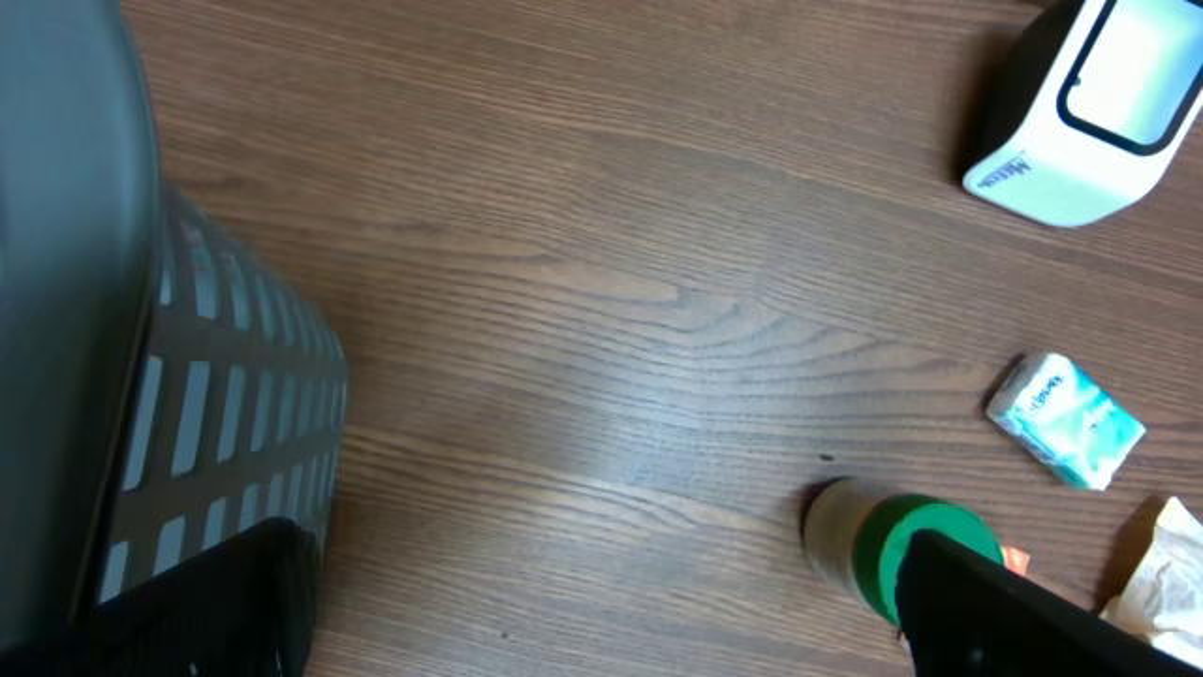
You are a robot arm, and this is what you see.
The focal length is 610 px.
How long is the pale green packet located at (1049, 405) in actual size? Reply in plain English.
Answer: Roughly 3.1 in at its longest.
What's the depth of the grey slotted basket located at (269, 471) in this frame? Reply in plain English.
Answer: Estimated at 8.1 in.
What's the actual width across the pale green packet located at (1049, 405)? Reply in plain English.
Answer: Close to 2.1 in.
